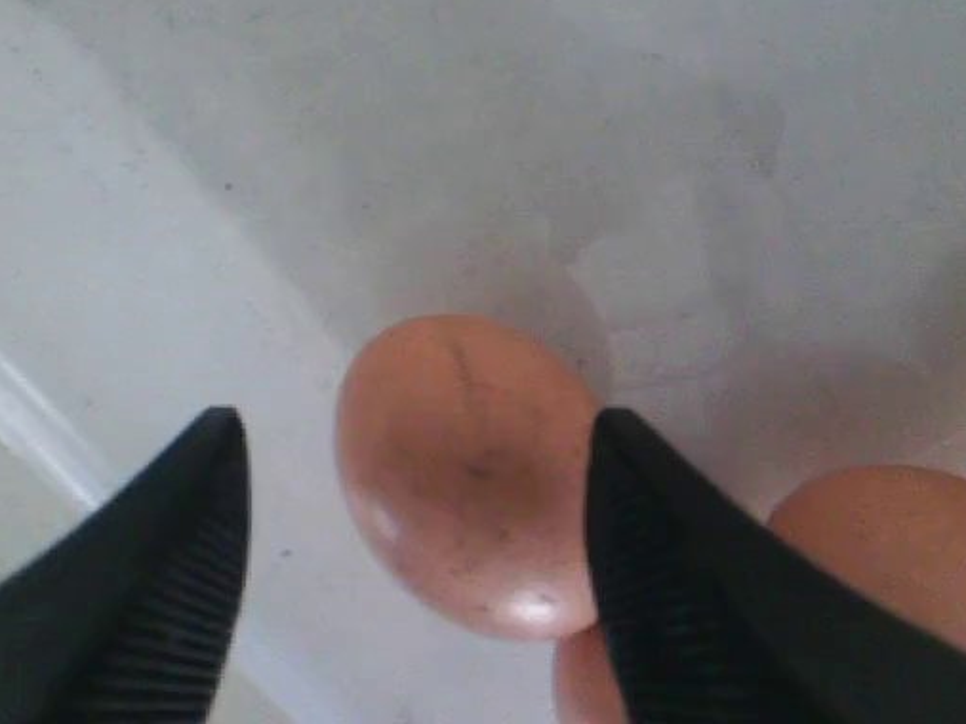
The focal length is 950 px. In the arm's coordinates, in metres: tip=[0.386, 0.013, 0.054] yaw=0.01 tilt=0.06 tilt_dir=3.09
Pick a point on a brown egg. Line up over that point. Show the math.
Brown egg: pixel (463, 418)
Spot straight below the gripper: (428, 397)
Gap right in the image ≈ 0.005 m
Gap up in the image ≈ -0.002 m
Image right, in the arm's axes = (cos(yaw), sin(yaw)) = (cos(0.01), sin(0.01)) = (1.000, 0.010)
Image up, in the arm's axes = (-sin(yaw), cos(yaw)) = (-0.010, 1.000)
Move = gap right × image right + gap up × image up = 0.005 × (1.000, 0.010) + (-0.002) × (-0.010, 1.000) = (0.005, -0.002) m
Goal = tip + move = (0.386, 0.013) + (0.005, -0.002) = (0.391, 0.011) m
Length of the move = √(0.005² + (-0.002)²) = 0.005 m
Already lined up (within 0.02 m)? 0.005 < 0.02, so yes
